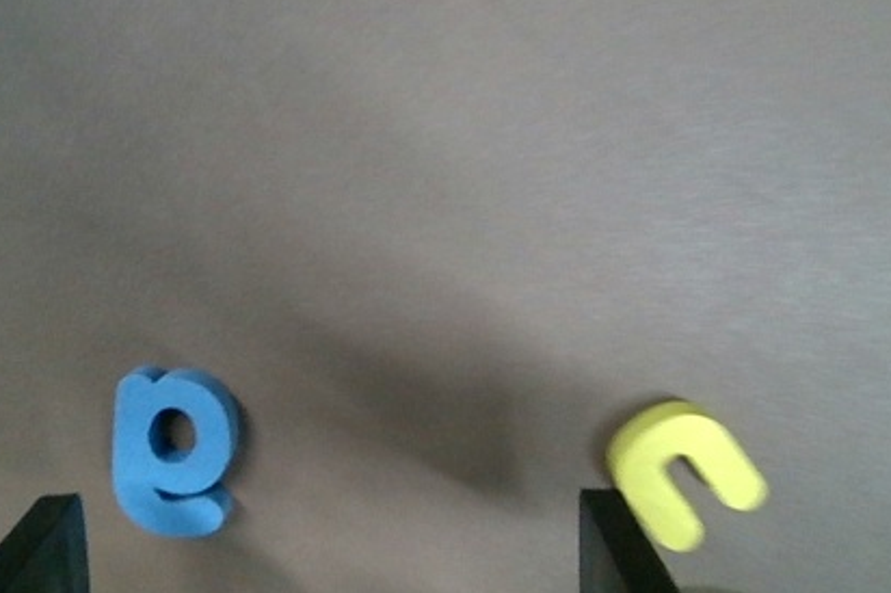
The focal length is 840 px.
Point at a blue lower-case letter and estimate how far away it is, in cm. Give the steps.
Location: (171, 492)
Endpoints: (175, 371), (175, 535)
Apparent size = 535 - 371 = 164 px
Real size ≈ 3.4 cm
Distance = focal length × real size / apparent size = 840 × 3.4 / 164 = 17.4 cm
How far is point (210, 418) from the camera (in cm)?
16.6
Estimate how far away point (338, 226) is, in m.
0.17
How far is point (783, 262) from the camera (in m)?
0.16
